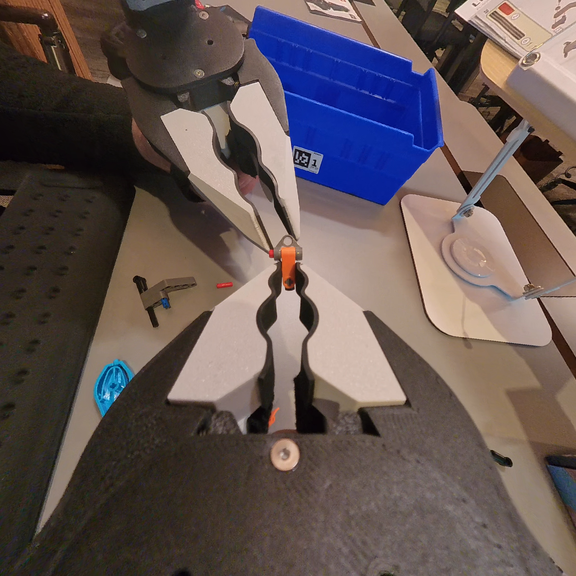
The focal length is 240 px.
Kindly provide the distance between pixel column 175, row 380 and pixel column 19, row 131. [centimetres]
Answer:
34cm
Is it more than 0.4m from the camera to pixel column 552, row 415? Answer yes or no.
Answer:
no
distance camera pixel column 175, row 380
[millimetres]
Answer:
68mm
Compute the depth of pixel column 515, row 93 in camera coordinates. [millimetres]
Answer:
221mm
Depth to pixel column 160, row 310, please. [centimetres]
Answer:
23cm
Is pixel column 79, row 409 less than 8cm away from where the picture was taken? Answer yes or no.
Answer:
no
